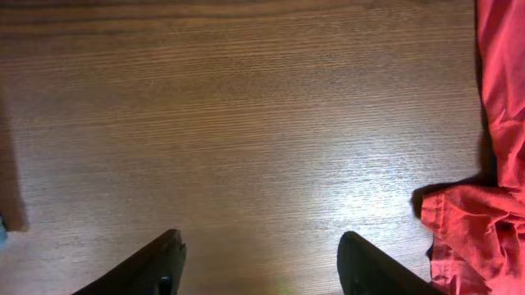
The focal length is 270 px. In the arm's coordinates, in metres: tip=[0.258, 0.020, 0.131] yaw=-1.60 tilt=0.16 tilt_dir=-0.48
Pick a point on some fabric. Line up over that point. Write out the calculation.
Fabric: pixel (472, 215)
Where the gripper would land: (249, 142)
Gap right in the image ≈ 0.202 m
Gap up in the image ≈ -0.065 m
Image right, in the arm's axes = (cos(yaw), sin(yaw)) = (cos(-1.60), sin(-1.60)) = (-0.029, -1.000)
Image up, in the arm's axes = (-sin(yaw), cos(yaw)) = (1.000, -0.029)
Move = gap right × image right + gap up × image up = 0.202 × (-0.029, -1.000) + (-0.065) × (1.000, -0.029) = (-0.071, -0.200) m
New position = tip + move = (0.258, 0.020) + (-0.071, -0.200) = (0.187, -0.180) m
Length of the move = √((-0.071)² + (-0.200)²) = 0.212 m
Lined up to begin with (within 0.02 m)? 0.212 ≥ 0.02, so no
